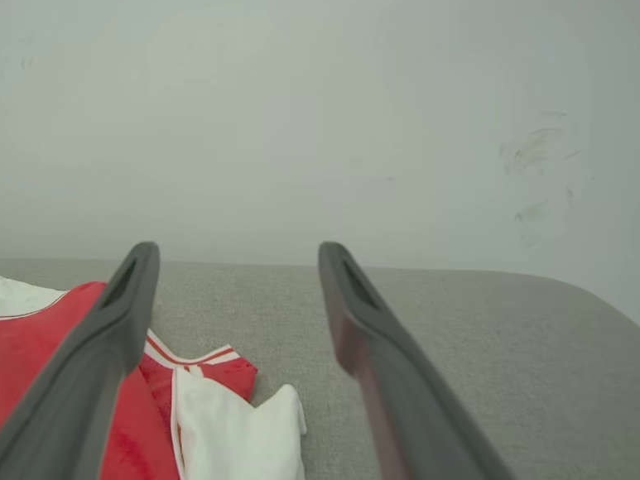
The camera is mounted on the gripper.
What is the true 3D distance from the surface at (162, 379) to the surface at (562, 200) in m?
Approx. 0.63 meters.

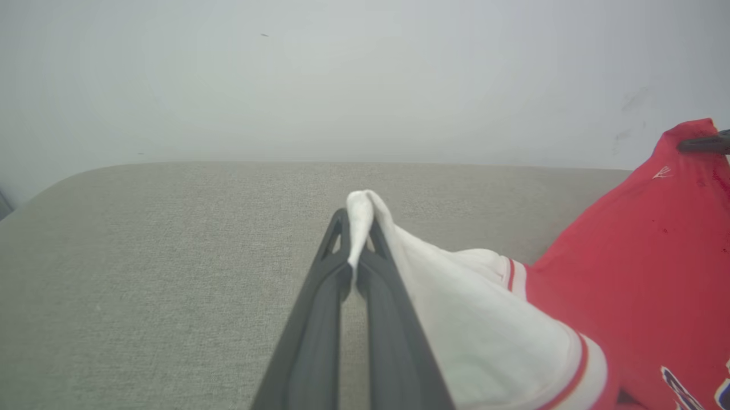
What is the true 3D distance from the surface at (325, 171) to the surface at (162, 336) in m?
Approx. 0.27 meters.

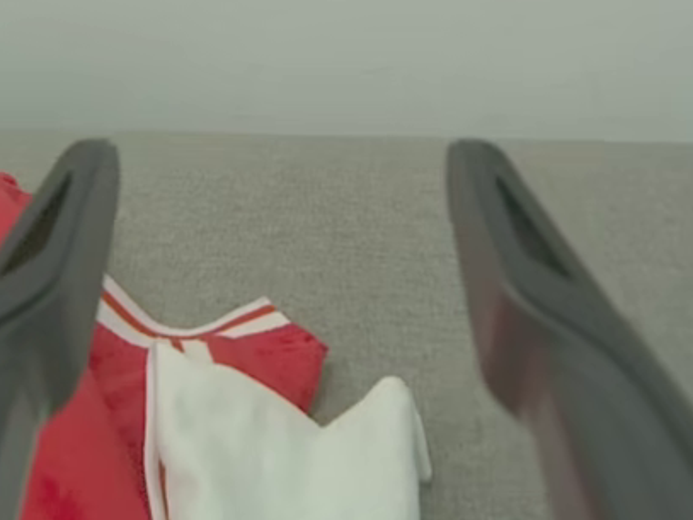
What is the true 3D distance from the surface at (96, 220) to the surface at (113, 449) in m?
Approx. 0.17 meters.

